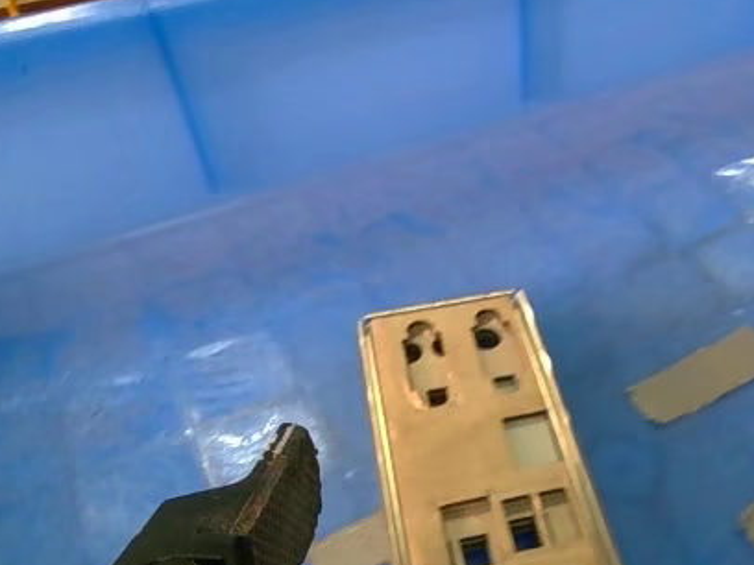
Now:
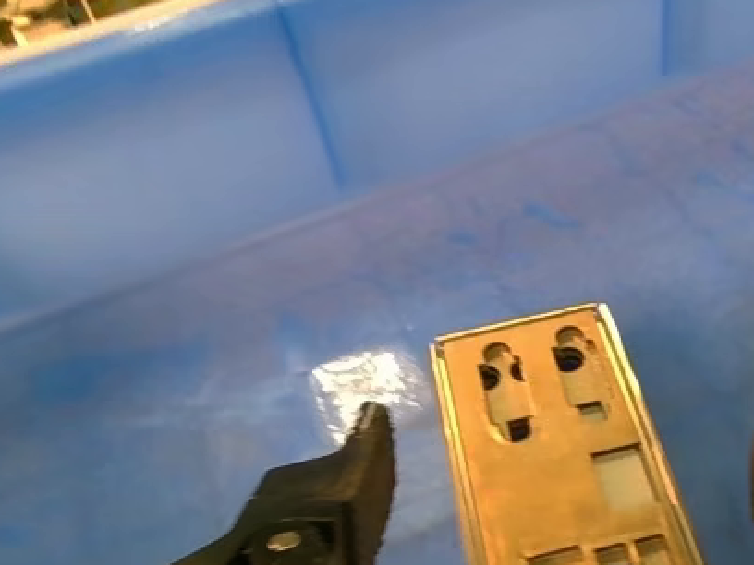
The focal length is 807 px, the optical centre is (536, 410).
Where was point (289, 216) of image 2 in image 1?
[159, 218]
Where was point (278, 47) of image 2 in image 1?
[151, 56]
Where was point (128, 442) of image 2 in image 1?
out of view
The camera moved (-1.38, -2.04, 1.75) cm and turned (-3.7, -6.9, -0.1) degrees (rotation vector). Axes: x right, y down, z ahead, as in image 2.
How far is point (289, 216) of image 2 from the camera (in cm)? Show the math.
In image 1: (159, 218)
Lens distortion: small
With the camera's turn undone = (159, 218) rotated by (3.7, 6.9, 0.1) degrees = (267, 172)
Disparity in y = 172 - 216 = -44 px
Pixels from centre = 172 - 410 = -238 px
Depth = (focal length · move down - pixels from centre · move ahead) / disparity = (807 · (-2.04) - (-238) · 1.75) / (-44) = (-1646.28 - (-416.5)) / (-44) = -1229.78 / (-44) = 27.9 cm
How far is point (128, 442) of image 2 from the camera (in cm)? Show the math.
In image 1: out of view, so can't triangulate
Estimated depth ≈ 22.5 cm
